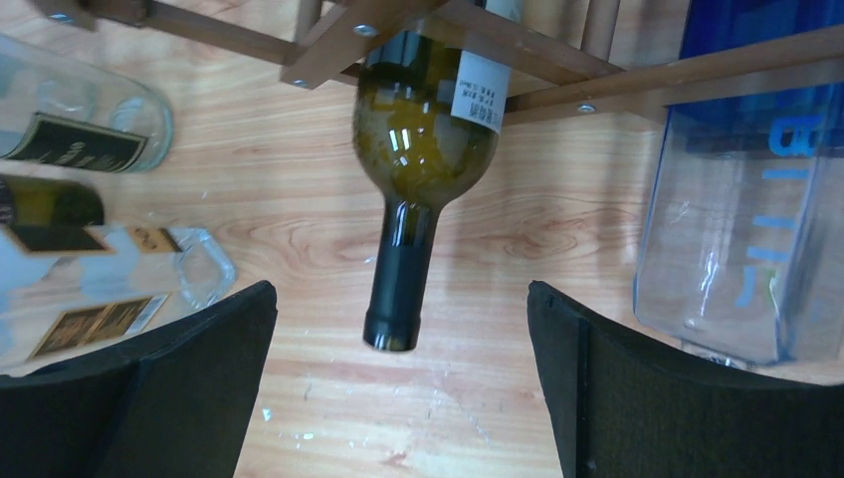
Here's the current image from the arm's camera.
<question>How far in the gripper's pointing direction does the dark bottle at (39, 201) lie beyond the fingertips?
A) 17.4 centimetres B) 8.2 centimetres C) 3.8 centimetres</question>
<answer>A</answer>
<question>What about the labelled bottle at (86, 119), within 18 centimetres of the jaw tips?
A) Yes B) No</question>
<answer>B</answer>
<question>Should the TCP slide left or right to align with the dark bottle at (39, 201)?
A) left B) right</question>
<answer>A</answer>
